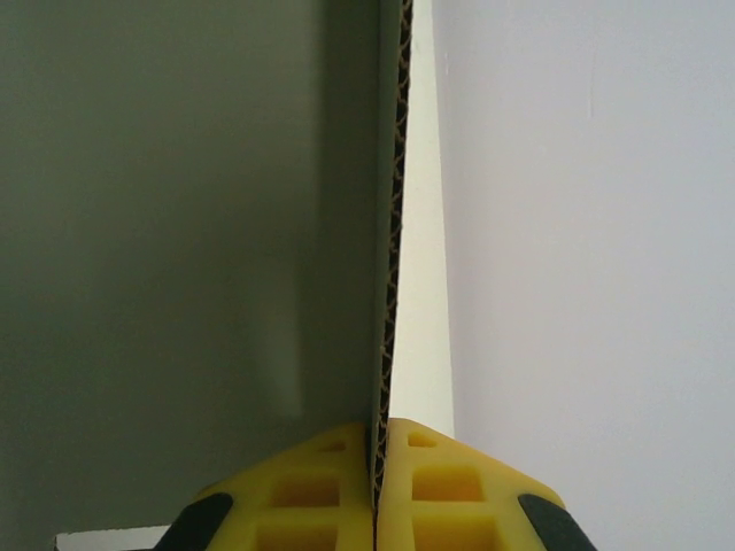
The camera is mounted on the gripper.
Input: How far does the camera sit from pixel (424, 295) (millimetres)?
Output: It's about 379 mm away.
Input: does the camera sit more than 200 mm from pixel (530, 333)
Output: yes
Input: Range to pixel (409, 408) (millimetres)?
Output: 349 mm from the camera.
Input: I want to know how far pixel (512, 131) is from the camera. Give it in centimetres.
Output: That's 38.1 cm.
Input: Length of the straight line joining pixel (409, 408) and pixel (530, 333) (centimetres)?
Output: Roughly 15.1 cm.
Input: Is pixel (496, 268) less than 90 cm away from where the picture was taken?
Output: yes
